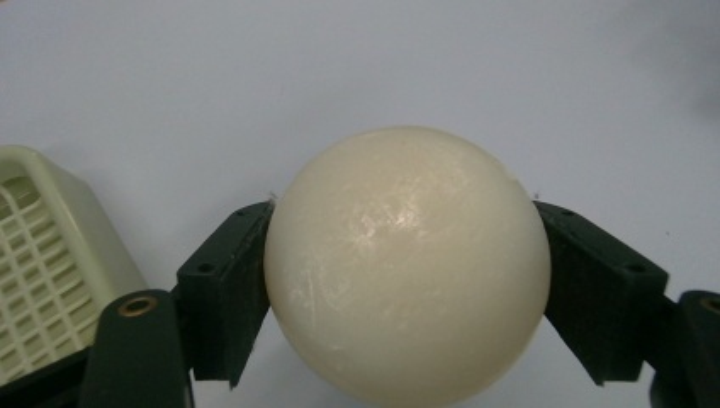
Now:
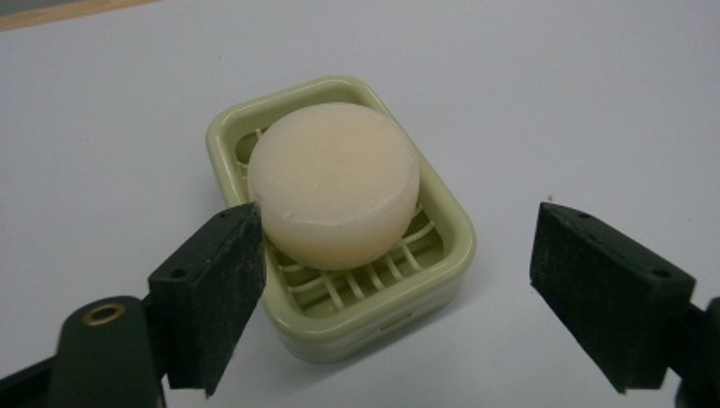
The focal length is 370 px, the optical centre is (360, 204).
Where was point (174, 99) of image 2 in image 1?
out of view
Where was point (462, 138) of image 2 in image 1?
[190, 180]
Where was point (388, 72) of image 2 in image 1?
[119, 112]
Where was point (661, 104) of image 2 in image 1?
[403, 98]
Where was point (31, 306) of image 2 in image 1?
out of view
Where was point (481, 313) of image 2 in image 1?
hidden
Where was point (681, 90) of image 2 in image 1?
[425, 78]
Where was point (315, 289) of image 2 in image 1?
out of view
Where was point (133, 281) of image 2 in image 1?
out of view
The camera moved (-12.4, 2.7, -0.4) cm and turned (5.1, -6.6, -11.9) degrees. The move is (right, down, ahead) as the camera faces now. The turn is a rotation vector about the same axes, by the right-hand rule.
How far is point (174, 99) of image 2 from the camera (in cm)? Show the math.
Same point in image 1: out of view, so can't triangulate
Estimated depth: about 22.9 cm
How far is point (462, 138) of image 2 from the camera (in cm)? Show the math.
Same point in image 1: (190, 180)
Lens distortion: small
Without the rotation = (190, 180) rotated by (-5.1, 6.6, 11.9) degrees = (244, 185)
Parallax in x = 244 - 462 = -218 px
Pixels from centre = 244 - 360 = -116 px
Depth = (focal length * move right - pixels from centre * move ahead) / parallax = (370 * (-12.4) - (-116) * (-0.4)) / (-218) = (-4588 - 46.4) / (-218) = -4634.4 / (-218) = 21.3 cm
